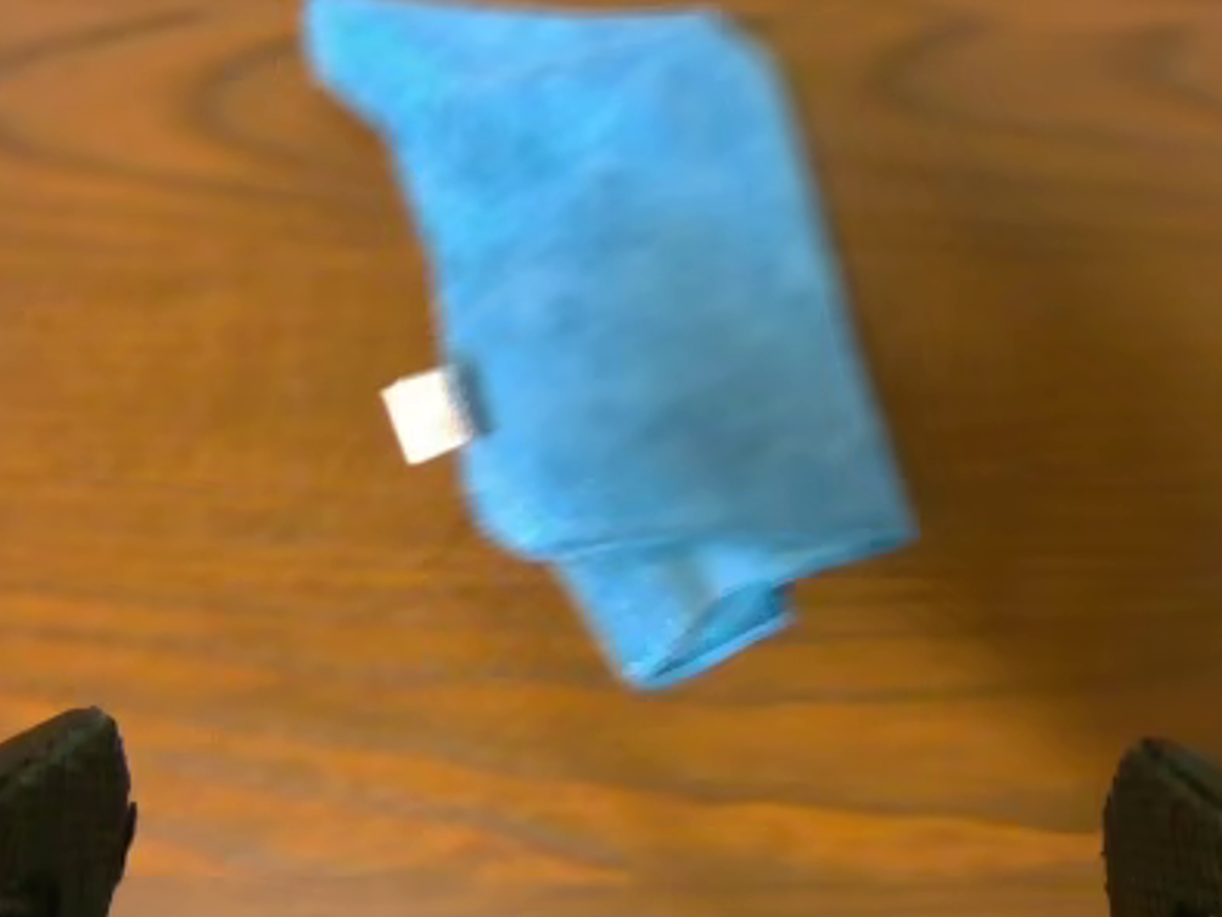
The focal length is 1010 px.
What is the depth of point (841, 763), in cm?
27.5
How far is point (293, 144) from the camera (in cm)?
34.5
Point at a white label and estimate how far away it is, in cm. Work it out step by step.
Location: (424, 399)
Opposite edges: (416, 377), (440, 451)
Span in pixels = √((440 − 416)² + (451 − 377)²) = 78 px
Actual span ≈ 2.5 cm
Distance from the camera = focal length × actual span / span in pixels = 1010 × 2.5 / 78 = 32.4 cm
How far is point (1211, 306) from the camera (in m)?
0.325
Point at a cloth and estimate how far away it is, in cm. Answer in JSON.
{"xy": [679, 470], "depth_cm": 30.0}
